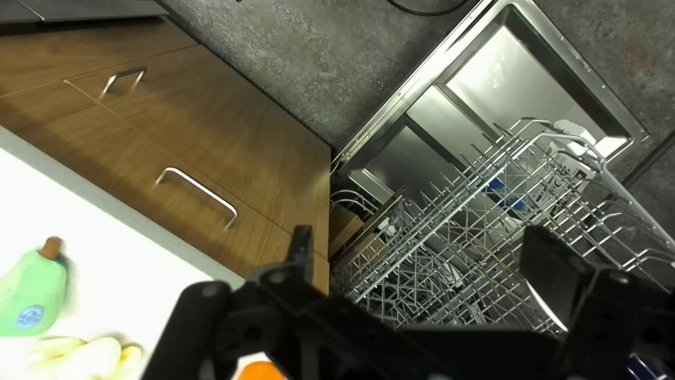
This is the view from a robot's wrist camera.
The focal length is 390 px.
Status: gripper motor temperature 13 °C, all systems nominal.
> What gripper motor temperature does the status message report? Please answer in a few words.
13 °C
> Pixel (345,88) to the dishwasher door at (505,78), how far, in meters? A rough figure will do. Answer in JSON.
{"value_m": 0.48}
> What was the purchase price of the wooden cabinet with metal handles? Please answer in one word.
Unknown
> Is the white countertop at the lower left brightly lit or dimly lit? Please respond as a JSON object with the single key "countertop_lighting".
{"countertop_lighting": "brightly lit"}
> How far into the scene is pixel (345,88), counting from the camera, in meters? A rough figure will do. Answer in JSON.
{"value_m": 1.24}
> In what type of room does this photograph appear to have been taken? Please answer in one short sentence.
The photograph appears to have been taken in a kitchen.
